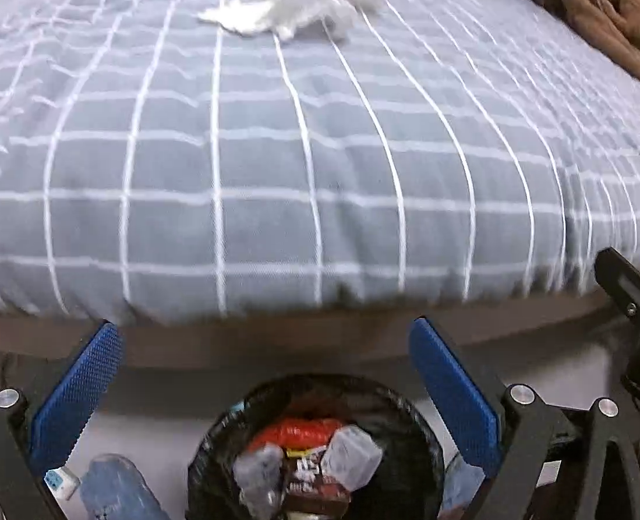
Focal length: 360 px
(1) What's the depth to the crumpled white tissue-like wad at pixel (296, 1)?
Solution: Approximately 24 cm.
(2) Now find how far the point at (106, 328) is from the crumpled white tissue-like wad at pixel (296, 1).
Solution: It comes to 28 cm.
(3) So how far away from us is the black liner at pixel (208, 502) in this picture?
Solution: I'd estimate 31 cm.
